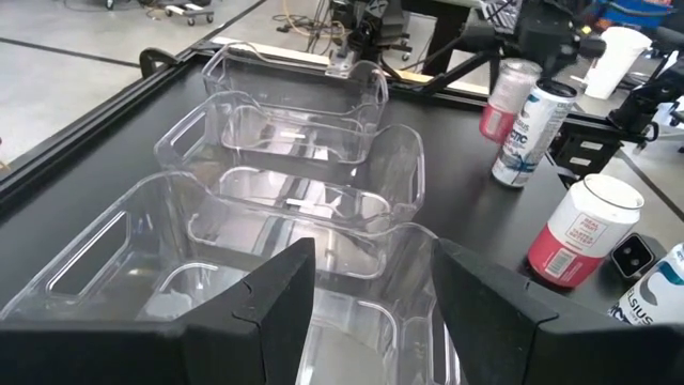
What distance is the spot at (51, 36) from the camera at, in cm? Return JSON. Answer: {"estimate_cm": 331.2}
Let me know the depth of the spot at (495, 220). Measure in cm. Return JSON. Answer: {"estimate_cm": 46.3}
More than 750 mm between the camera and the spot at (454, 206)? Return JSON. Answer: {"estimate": false}
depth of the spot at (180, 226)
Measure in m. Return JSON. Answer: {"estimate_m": 0.345}
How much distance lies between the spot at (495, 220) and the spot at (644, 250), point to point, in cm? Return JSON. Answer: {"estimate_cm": 16.6}
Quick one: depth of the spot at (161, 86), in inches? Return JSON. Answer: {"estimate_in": 25.5}
